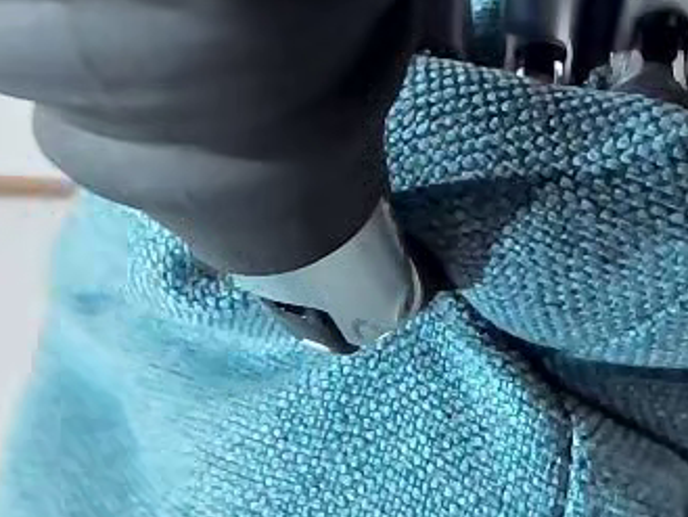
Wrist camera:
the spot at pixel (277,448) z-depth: 11.6 cm
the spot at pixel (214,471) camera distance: 12.4 cm
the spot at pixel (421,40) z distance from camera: 9.9 cm
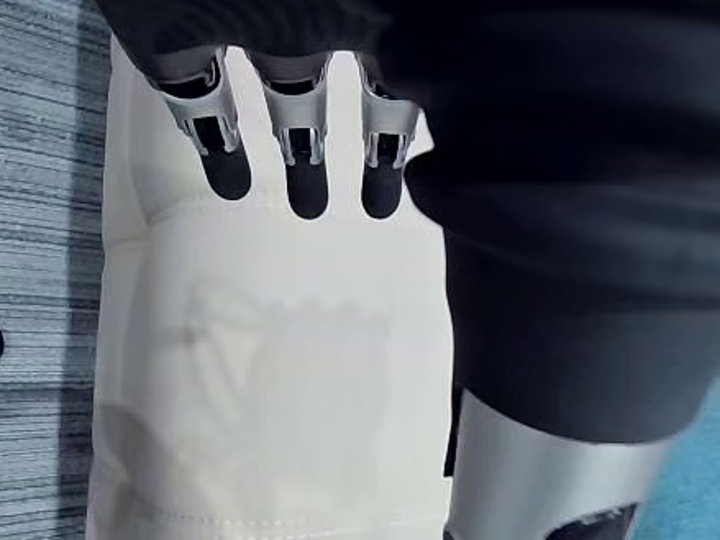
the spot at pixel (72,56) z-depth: 68.1 cm
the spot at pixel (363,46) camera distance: 7.6 cm
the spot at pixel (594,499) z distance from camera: 6.1 cm
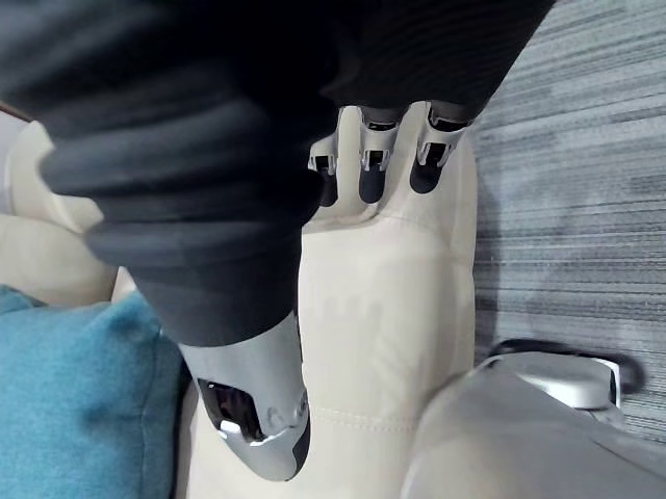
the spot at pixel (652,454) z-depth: 13.6 cm
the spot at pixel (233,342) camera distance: 7.0 cm
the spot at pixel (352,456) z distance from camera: 26.0 cm
